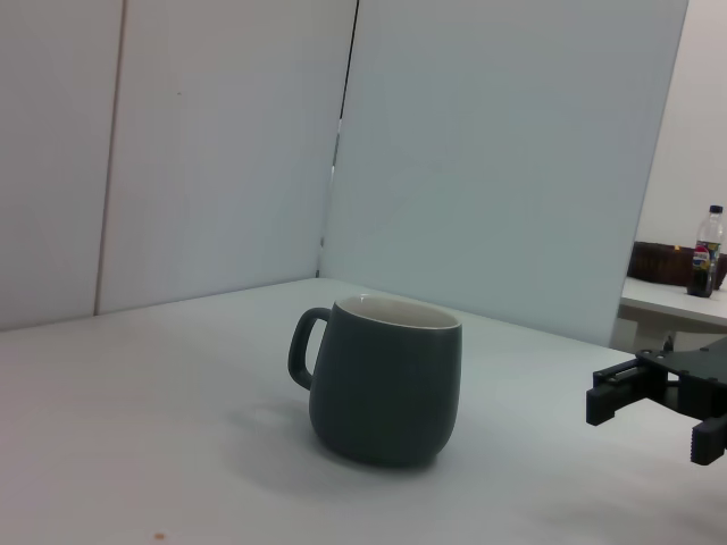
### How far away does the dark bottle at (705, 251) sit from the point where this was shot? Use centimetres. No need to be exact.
Roughly 167 centimetres.

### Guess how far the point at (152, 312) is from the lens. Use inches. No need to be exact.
Roughly 27 inches.

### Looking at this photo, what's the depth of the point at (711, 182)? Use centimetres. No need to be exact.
Roughly 201 centimetres.

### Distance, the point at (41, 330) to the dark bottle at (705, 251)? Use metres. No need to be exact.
Roughly 1.56 metres.

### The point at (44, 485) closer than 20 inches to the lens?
Yes.

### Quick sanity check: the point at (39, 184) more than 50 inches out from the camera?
No.

